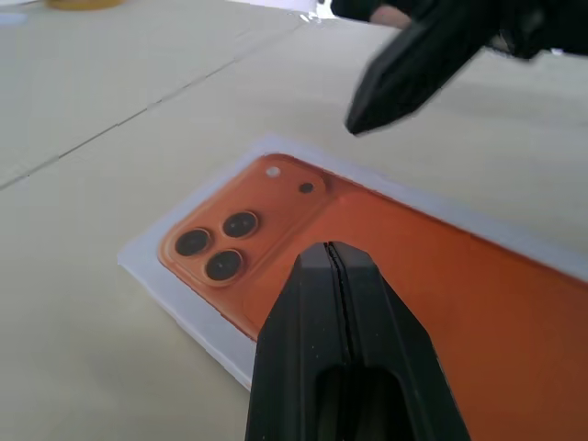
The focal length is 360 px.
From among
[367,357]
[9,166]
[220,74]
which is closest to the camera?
[367,357]

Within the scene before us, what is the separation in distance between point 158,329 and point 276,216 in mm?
65

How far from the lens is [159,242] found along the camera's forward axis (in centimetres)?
15.9

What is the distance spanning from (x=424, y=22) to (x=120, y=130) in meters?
0.23

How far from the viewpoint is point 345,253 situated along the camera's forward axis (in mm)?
84

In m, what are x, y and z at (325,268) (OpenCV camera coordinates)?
(0.006, 0.010, 0.076)

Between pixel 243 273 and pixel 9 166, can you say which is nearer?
pixel 243 273

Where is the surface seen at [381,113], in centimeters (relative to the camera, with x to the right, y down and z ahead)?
(3.4, -4.3, 14.3)

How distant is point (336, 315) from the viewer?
0.06 meters

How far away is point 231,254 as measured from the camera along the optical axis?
5.78 inches

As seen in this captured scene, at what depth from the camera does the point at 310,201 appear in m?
0.16

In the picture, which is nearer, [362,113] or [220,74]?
[362,113]

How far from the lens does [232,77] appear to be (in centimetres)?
35.0

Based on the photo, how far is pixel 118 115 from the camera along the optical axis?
0.29 meters

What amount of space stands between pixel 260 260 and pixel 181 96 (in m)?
0.23

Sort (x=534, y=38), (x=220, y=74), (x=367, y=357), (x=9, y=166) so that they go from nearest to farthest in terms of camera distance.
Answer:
1. (x=367, y=357)
2. (x=534, y=38)
3. (x=9, y=166)
4. (x=220, y=74)

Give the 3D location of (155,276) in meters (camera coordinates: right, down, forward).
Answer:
(-0.056, 0.022, 0.147)

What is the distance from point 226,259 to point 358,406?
0.09 meters

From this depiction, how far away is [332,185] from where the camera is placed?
0.16m

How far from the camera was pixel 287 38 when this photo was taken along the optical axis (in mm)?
447

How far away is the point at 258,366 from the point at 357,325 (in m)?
0.02

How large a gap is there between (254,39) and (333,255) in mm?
429
